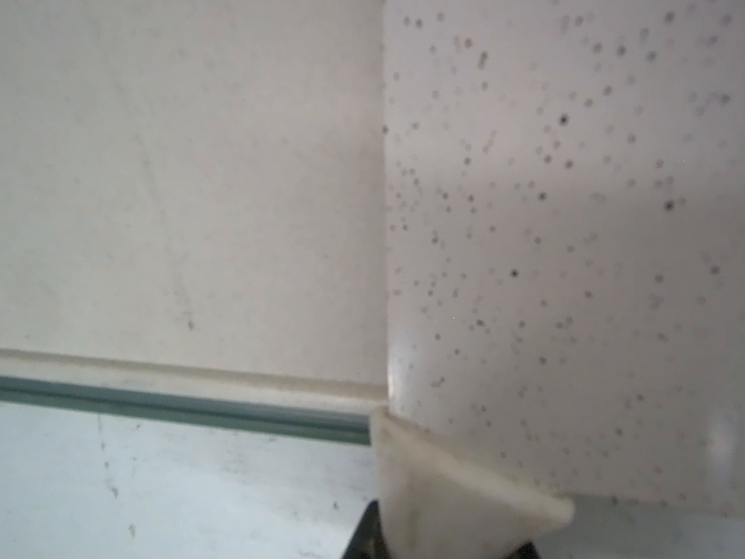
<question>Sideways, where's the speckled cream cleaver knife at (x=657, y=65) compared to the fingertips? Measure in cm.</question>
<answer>right by 3.2</answer>
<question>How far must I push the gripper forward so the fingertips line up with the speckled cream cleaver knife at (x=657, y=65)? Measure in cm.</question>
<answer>0.5</answer>
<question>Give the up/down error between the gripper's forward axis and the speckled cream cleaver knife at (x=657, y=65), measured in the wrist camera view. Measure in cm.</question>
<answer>up by 8.6</answer>
